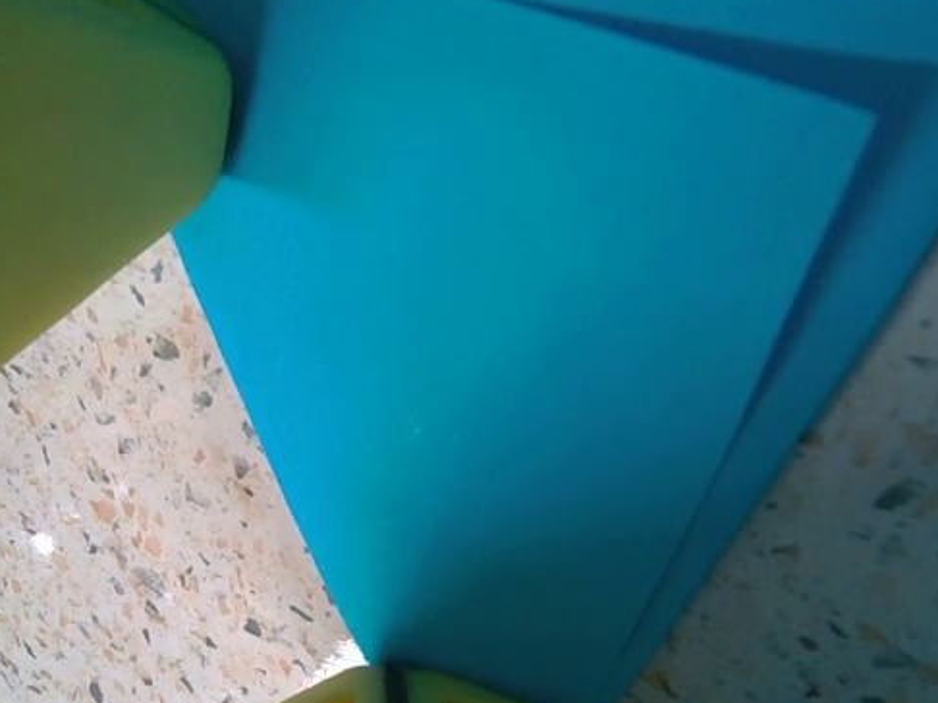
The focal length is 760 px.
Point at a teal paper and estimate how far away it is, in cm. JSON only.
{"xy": [500, 248], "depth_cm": 6.7}
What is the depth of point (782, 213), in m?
0.055
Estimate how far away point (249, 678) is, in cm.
10.9
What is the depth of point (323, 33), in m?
0.069
